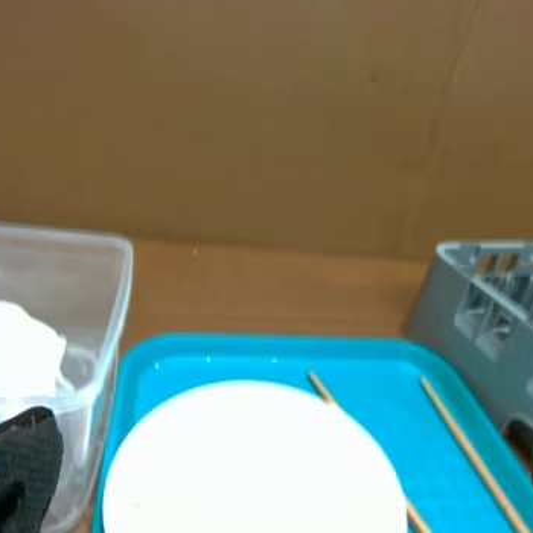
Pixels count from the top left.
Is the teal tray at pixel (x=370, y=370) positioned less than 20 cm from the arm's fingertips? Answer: no
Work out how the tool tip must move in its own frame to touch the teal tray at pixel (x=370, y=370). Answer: 6.6 cm to the right, 22.6 cm down, 30.3 cm forward
